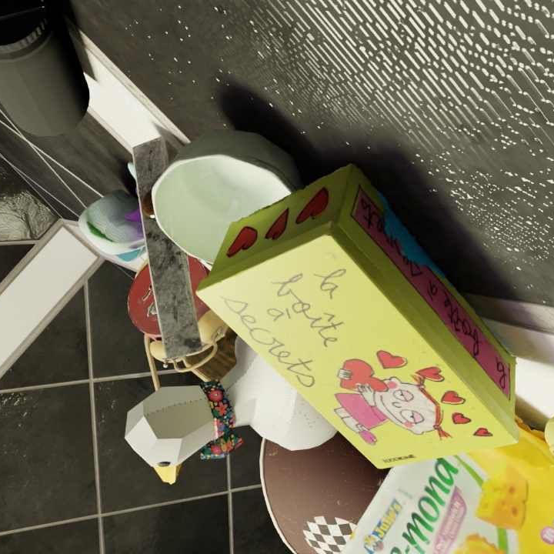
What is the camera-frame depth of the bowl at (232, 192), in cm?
53.3
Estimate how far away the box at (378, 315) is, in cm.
49.9
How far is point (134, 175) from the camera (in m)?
0.880
